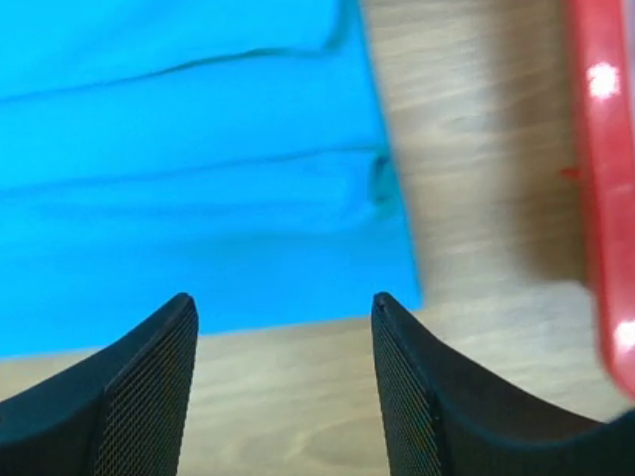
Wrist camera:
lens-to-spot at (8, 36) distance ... 27.0 cm
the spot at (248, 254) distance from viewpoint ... 27.8 cm
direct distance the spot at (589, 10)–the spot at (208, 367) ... 21.9 cm
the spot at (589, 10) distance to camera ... 17.5 cm
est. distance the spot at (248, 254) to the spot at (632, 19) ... 17.7 cm
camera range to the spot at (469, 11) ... 25.2 cm
